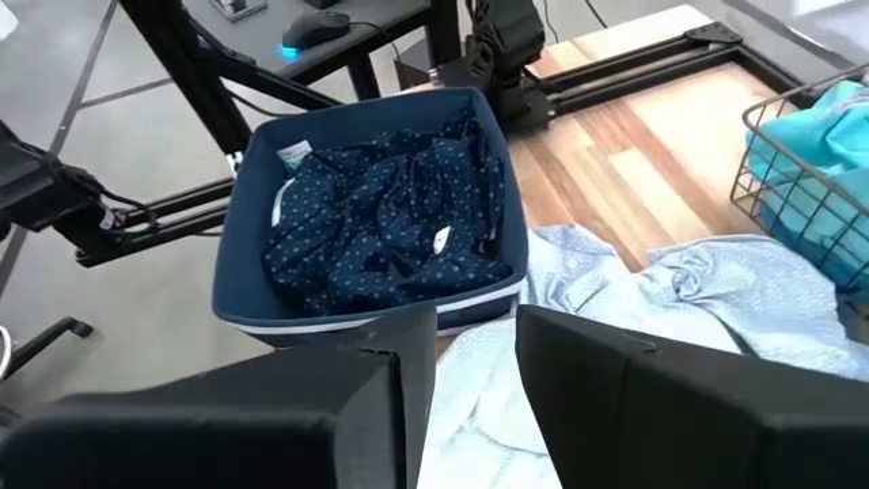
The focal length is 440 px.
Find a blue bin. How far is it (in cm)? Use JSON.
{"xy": [249, 304], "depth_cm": 41.3}
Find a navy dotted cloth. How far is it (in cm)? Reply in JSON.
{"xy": [378, 192], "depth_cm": 49.8}
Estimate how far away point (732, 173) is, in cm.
55.1
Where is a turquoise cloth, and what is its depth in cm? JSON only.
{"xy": [822, 131], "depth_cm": 43.5}
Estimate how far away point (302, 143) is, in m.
0.564
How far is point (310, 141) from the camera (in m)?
0.565
